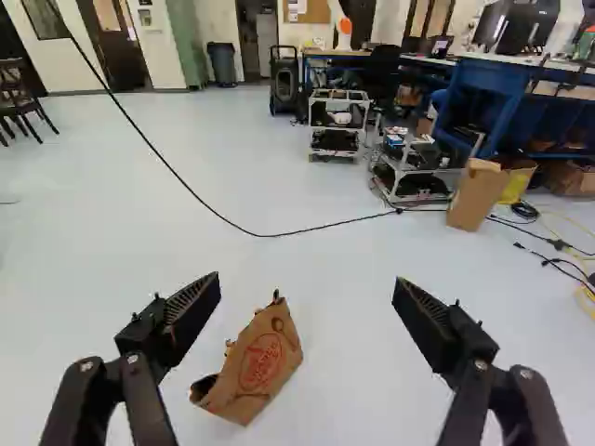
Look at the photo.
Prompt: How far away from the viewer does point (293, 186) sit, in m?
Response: 2.056 metres

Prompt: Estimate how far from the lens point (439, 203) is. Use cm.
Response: 190.2 centimetres

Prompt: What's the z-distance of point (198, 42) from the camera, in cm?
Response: 500.3 centimetres

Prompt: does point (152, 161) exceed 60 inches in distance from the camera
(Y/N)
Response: Y

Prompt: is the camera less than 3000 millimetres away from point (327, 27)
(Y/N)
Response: N

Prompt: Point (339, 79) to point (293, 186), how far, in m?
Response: 2.455 metres

